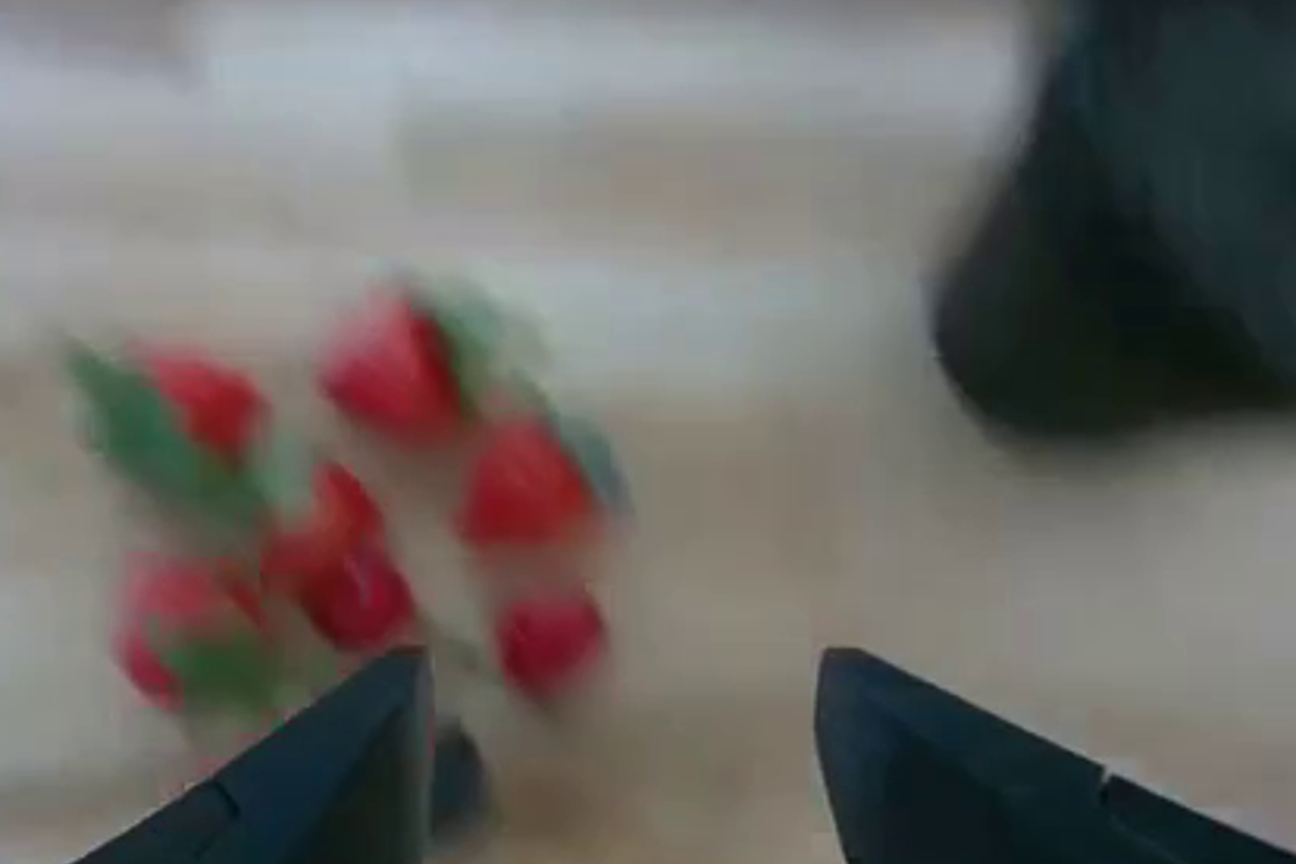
From the lens, the red strawberry at (x=549, y=627) is about 24.7 cm away.
For the red strawberry at (x=549, y=627), the width is 2.7 cm.
